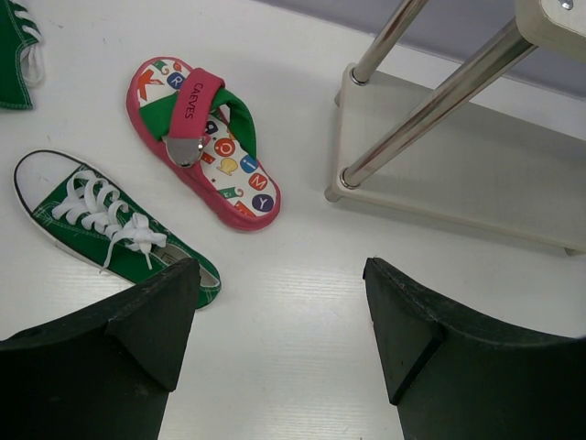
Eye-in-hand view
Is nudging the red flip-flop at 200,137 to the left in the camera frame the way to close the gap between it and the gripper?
No.
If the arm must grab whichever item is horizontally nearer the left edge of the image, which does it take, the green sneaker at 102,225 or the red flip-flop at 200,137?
The green sneaker.
